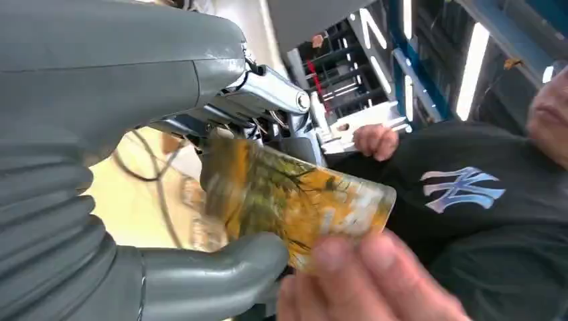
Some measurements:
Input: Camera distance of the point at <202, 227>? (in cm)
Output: about 53.1 cm
